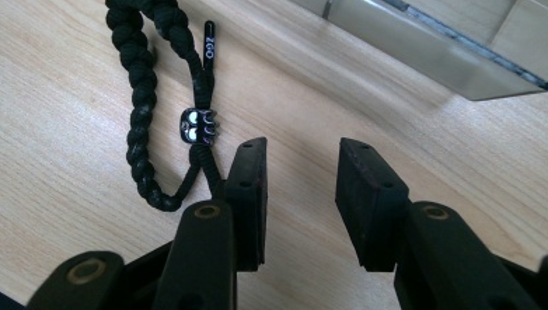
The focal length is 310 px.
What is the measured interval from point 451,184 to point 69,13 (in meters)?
0.171

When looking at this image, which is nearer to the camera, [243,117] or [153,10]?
[153,10]

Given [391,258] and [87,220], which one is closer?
[391,258]

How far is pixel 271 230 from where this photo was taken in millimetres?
127

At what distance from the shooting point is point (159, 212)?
0.129 metres

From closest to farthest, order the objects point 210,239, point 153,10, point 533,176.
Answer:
point 210,239 < point 153,10 < point 533,176

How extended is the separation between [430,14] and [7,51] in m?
0.173

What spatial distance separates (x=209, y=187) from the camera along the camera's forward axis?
12.3cm

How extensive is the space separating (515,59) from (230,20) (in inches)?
4.42

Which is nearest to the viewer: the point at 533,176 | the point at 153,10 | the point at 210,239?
the point at 210,239

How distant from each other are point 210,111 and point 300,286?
0.081 meters

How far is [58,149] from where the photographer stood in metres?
0.130

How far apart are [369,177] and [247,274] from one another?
78 millimetres

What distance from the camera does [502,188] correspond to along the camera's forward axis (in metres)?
0.120

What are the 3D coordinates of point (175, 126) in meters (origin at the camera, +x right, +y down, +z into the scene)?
(-0.040, -0.012, 0.126)

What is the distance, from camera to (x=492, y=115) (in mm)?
118

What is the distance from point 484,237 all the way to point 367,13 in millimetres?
101

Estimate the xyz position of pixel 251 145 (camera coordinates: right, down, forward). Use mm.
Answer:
(-7, -3, 94)

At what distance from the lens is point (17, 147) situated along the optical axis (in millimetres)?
131

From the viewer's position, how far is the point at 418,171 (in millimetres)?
122

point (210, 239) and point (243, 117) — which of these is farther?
point (243, 117)

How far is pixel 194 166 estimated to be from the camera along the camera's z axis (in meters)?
0.122

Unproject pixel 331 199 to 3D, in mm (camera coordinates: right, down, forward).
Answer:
(24, 18, 124)
